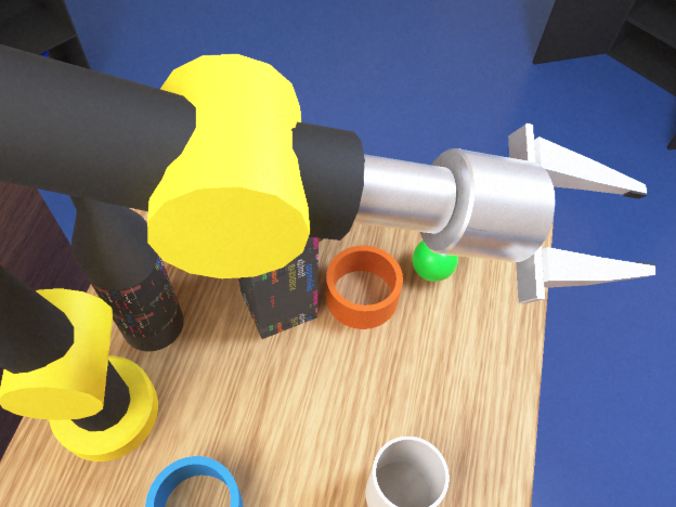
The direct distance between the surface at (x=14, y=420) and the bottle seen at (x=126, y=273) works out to 89.3 centimetres.
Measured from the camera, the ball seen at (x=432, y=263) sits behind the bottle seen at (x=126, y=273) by 16.9 centimetres.
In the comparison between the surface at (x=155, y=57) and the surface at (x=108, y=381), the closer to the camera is the surface at (x=108, y=381).
